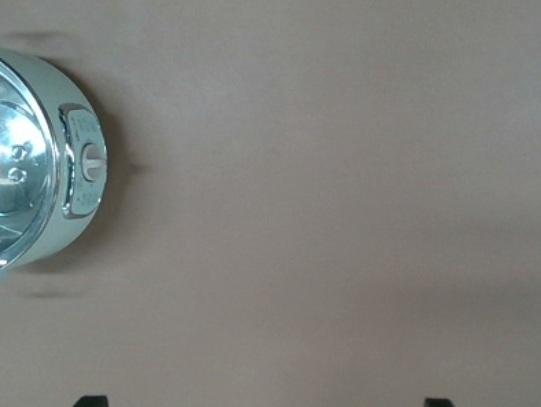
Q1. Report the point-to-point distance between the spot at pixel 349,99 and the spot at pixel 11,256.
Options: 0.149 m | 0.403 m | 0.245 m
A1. 0.403 m

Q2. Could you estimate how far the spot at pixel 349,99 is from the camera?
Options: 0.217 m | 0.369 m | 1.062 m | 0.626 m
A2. 0.626 m

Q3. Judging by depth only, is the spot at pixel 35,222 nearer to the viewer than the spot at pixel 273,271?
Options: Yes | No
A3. Yes

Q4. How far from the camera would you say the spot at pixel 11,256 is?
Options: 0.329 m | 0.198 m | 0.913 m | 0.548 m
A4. 0.548 m

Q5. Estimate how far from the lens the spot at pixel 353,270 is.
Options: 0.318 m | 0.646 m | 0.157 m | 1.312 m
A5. 0.646 m

